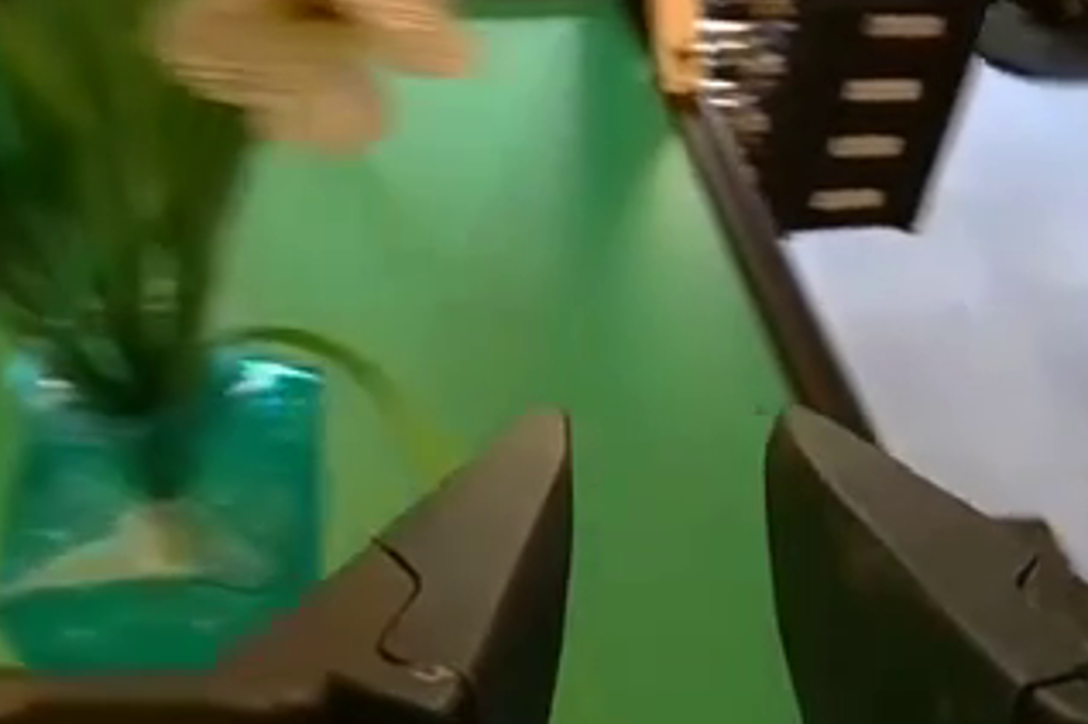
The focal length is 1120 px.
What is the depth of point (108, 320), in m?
0.189
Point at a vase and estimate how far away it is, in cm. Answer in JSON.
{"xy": [159, 561], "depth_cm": 22.4}
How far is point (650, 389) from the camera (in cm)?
40.1
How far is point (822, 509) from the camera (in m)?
0.085
